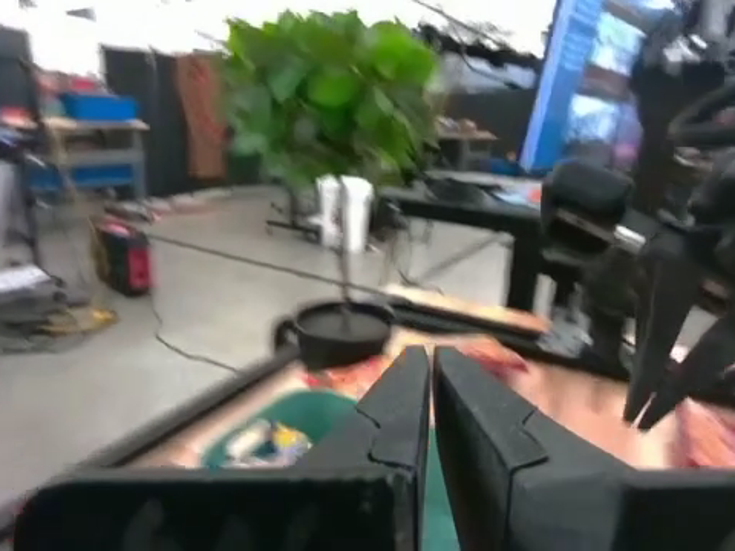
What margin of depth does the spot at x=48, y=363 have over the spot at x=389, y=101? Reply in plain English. Around 197.8 centimetres deeper.
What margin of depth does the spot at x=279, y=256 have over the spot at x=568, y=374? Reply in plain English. Around 362.0 centimetres deeper.
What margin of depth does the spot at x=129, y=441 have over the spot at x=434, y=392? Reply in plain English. Around 38.3 centimetres deeper.
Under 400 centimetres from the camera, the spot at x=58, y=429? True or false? True
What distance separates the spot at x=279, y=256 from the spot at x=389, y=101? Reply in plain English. Estimated: 395.4 centimetres.
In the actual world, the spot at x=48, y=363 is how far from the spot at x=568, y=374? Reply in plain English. roughly 249.9 centimetres
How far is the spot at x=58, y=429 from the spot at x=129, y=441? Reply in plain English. Close to 178.1 centimetres.
